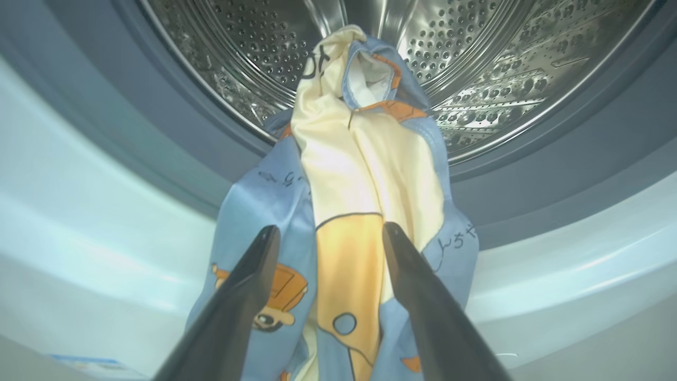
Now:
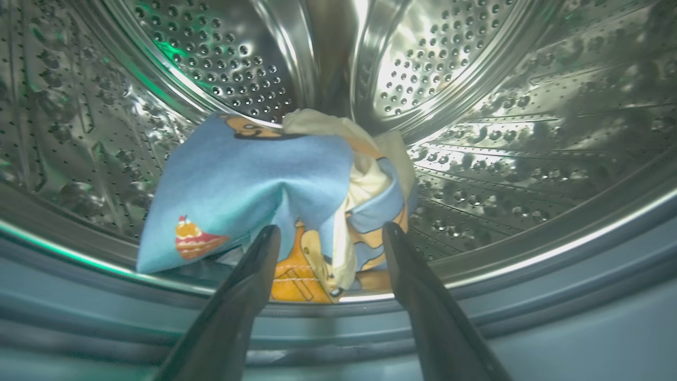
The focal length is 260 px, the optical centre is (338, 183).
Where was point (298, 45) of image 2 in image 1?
[332, 29]
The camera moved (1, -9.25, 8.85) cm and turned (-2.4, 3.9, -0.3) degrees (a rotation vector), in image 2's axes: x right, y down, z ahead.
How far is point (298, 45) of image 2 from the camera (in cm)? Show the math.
In image 1: (332, 29)
Lens distortion: small
Without the rotation = (332, 29) rotated by (2.4, -3.9, 0.3) degrees = (315, 13)
Parallax in y = 13 - 45 = -32 px
Pixels from centre = 13 - 183 = -170 px
Depth = (focal length * move down - pixels from centre * move ahead) / parallax = (260 * (-9.25) - (-170) * 8.85) / (-32) = (-2405 - (-1504.5)) / (-32) = -900.5 / (-32) = 28.1 cm
